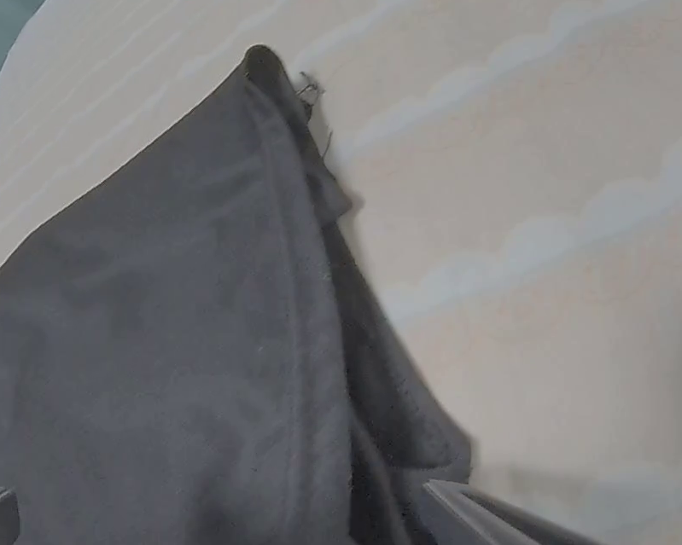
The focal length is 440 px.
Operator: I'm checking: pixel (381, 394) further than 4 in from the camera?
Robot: Yes
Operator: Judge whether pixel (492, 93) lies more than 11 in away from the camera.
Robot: No
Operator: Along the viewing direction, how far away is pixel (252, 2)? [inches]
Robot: 11.3 in
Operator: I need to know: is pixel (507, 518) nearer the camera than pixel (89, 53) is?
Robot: Yes
